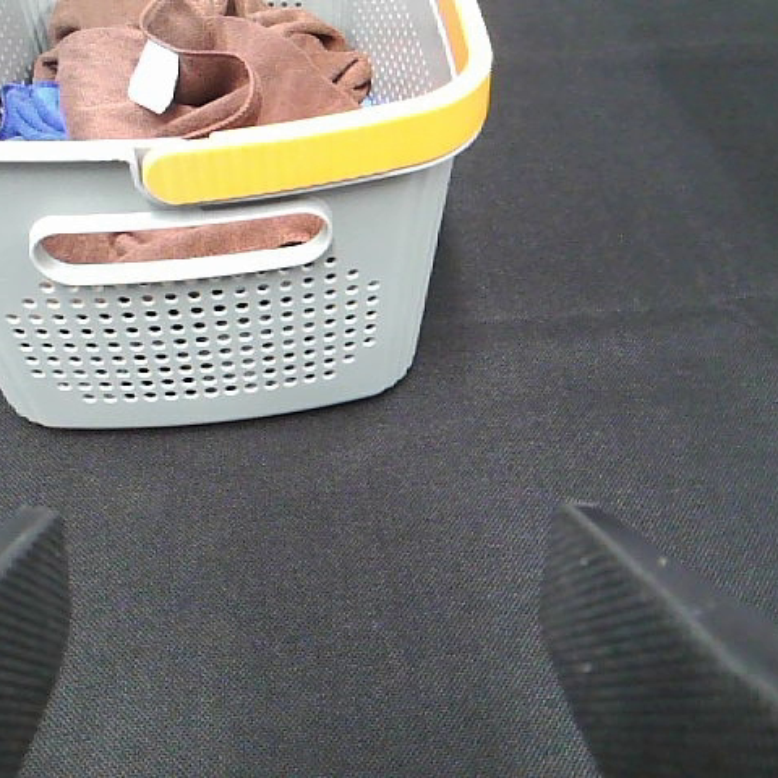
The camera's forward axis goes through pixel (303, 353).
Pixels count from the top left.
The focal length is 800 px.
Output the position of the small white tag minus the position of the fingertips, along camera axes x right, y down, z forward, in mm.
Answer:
[-84, -187, 329]
